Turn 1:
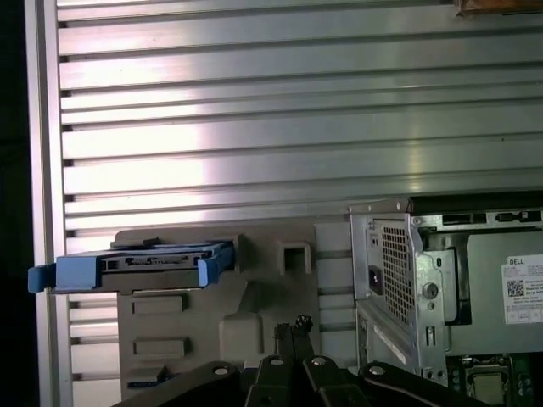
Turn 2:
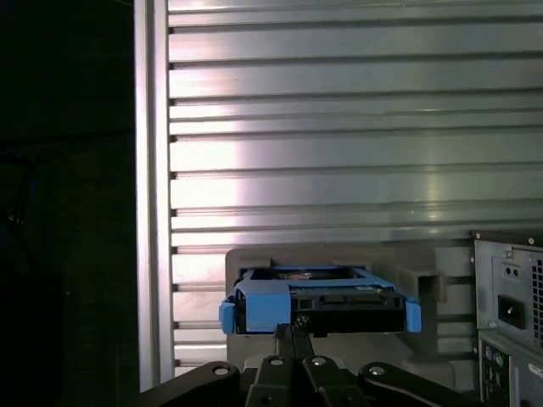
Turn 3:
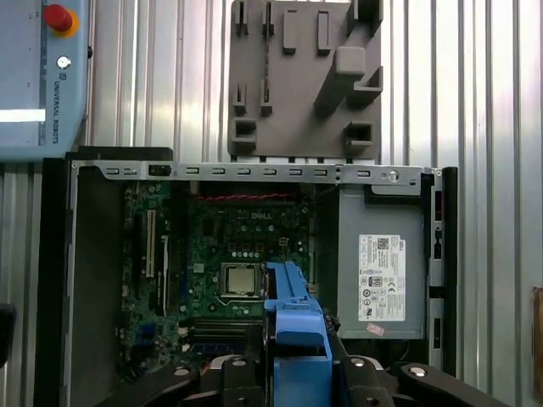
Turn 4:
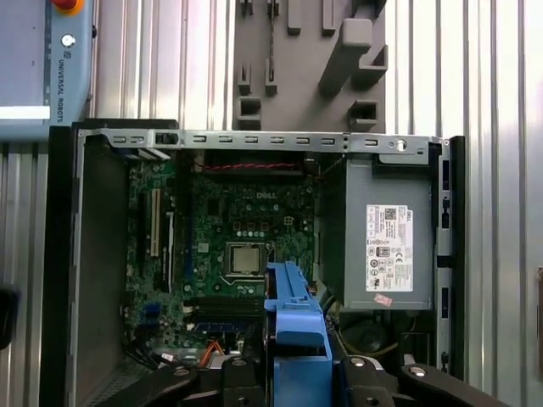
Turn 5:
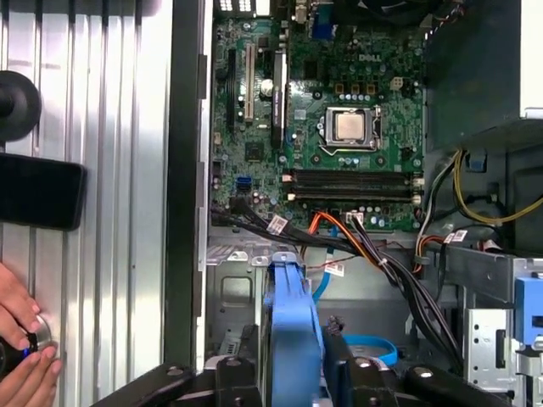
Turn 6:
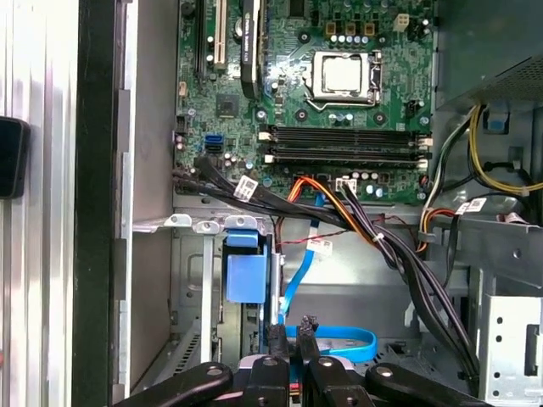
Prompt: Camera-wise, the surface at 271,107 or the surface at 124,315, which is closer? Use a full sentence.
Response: Checking the surface at 271,107 against the surface at 124,315, the one with less depth is the surface at 124,315.

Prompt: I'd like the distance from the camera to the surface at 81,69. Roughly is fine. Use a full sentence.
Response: From where the picture was taken, the surface at 81,69 is about 16 cm away.

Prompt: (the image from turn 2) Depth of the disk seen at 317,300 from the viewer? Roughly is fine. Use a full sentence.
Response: Seen from the camera, the disk seen at 317,300 lies at a depth of 20 cm.

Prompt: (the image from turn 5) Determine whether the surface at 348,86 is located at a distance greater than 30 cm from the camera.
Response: Yes

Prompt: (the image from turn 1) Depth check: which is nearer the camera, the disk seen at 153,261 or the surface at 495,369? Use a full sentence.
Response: In the comparison between the disk seen at 153,261 and the surface at 495,369, the closer to the camera is the disk seen at 153,261.

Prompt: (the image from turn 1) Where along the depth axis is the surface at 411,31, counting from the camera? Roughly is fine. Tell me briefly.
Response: The surface at 411,31 is at a depth of 37 cm.

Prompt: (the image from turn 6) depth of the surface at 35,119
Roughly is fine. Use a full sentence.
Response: Along the camera's viewing axis, the surface at 35,119 is 34 cm out.

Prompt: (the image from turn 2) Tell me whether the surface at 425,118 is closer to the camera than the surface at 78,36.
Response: Yes

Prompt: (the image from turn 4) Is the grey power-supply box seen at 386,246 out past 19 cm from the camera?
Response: Yes

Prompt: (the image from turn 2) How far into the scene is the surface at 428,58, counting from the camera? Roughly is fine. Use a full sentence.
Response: The range from the camera to the surface at 428,58 is 36 cm.

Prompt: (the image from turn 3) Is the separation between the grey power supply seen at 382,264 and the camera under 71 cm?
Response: Yes

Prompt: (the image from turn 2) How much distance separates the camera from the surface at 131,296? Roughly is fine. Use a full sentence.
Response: Looking through the camera, the surface at 131,296 is about 116 cm away.

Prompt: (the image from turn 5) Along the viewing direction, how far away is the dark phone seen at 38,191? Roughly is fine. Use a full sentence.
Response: The camera is separated from the dark phone seen at 38,191 by 39 cm.

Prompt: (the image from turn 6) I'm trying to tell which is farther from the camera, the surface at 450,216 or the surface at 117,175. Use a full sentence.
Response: Of the surface at 450,216 and the surface at 117,175, the camera is farther from the surface at 450,216.

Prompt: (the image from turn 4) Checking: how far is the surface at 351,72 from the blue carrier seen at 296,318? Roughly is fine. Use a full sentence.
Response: The straight-line distance between the surface at 351,72 and the blue carrier seen at 296,318 is 34 cm.

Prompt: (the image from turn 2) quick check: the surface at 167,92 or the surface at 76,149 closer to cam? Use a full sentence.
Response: Between the surface at 167,92 and the surface at 76,149, the one closer to the camera is the surface at 167,92.

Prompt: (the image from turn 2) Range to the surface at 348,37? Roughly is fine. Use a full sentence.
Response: Relative to the camera, the surface at 348,37 sits at a depth of 36 cm.

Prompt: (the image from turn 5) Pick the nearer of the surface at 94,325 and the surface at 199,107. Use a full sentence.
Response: Out of the surface at 94,325 and the surface at 199,107, closest to the camera is the surface at 199,107.

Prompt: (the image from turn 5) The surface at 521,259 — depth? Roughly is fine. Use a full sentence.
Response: The z-distance from the camera to the surface at 521,259 is 25 cm.

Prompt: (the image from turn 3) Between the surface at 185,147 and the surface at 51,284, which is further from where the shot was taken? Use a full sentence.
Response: Of the surface at 51,284 and the surface at 185,147, the one farther from the camera is the surface at 185,147.

